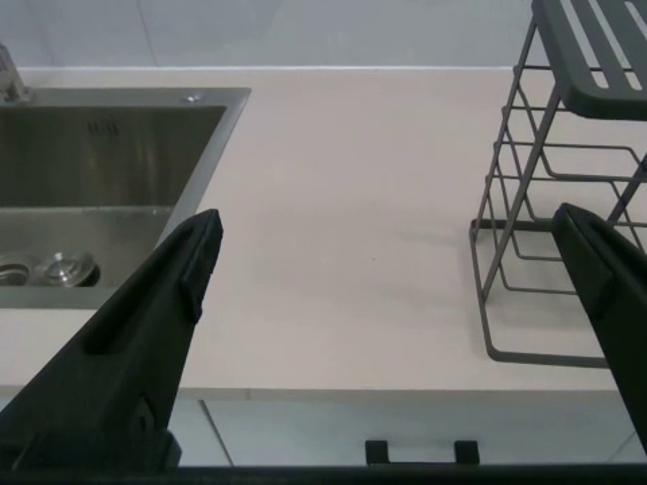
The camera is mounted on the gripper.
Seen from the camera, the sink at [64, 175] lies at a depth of 28 inches.
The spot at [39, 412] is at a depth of 3 inches.
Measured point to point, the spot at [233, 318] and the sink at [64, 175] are 20 inches apart.
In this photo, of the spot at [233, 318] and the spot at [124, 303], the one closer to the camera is the spot at [124, 303].
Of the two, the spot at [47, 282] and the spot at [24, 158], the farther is the spot at [24, 158].
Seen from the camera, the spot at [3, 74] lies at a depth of 25 inches.
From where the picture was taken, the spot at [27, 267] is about 25 inches away.
